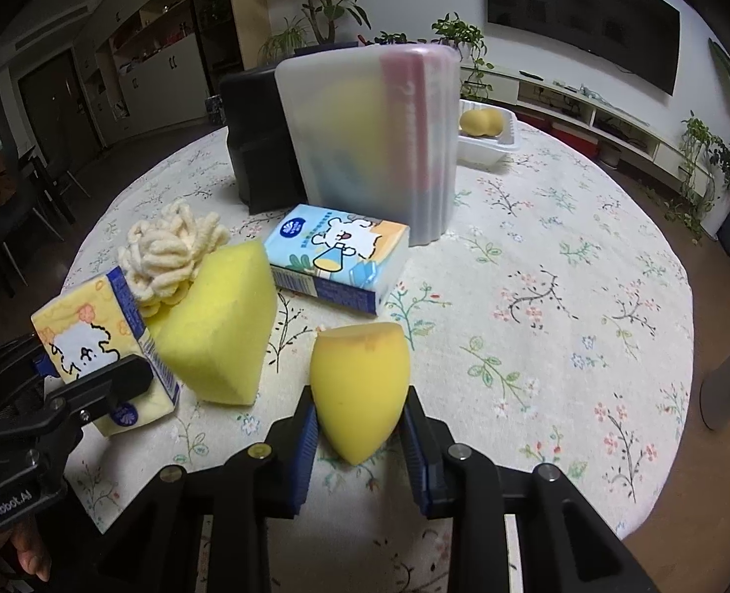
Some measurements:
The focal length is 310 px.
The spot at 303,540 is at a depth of 88 mm.
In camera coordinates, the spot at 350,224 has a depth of 171 mm.
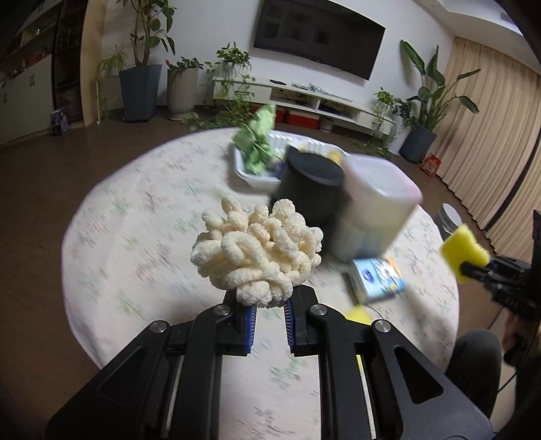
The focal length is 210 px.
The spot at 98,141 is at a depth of 1210 mm.
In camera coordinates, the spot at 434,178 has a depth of 2180 mm.
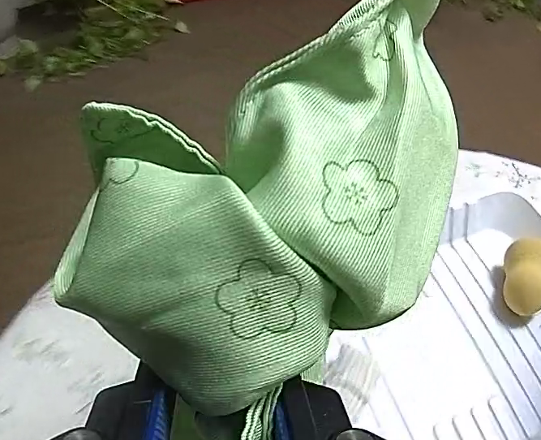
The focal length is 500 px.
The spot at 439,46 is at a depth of 1563 mm.
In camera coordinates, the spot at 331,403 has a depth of 92 mm.
